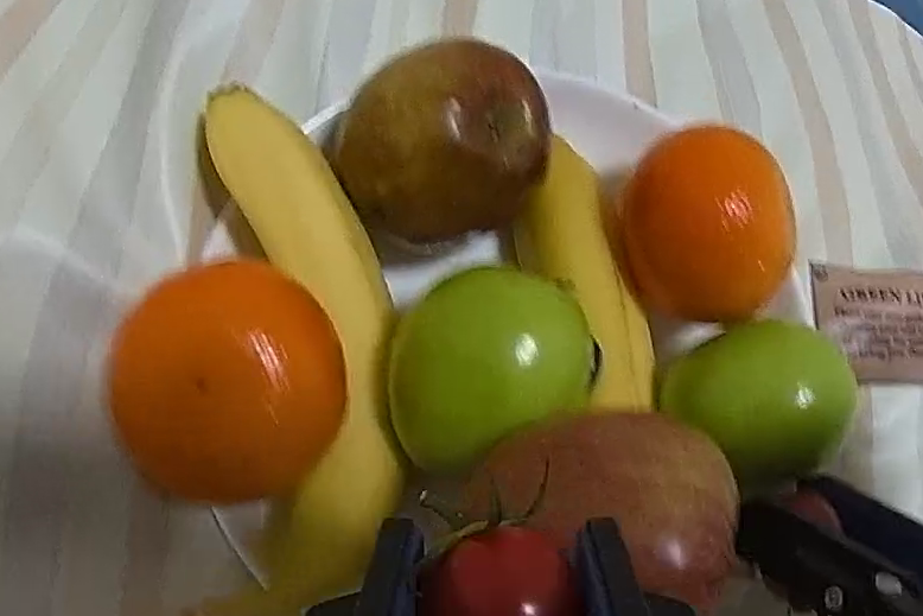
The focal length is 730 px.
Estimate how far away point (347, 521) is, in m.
0.187
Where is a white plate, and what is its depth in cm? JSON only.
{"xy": [610, 128], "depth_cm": 25.4}
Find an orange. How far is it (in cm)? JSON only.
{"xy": [228, 359], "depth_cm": 16.2}
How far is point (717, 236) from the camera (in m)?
0.203
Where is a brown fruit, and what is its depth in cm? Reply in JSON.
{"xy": [439, 150], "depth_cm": 19.5}
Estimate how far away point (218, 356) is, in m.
0.162
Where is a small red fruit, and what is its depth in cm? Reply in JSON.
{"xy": [498, 605], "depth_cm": 10.3}
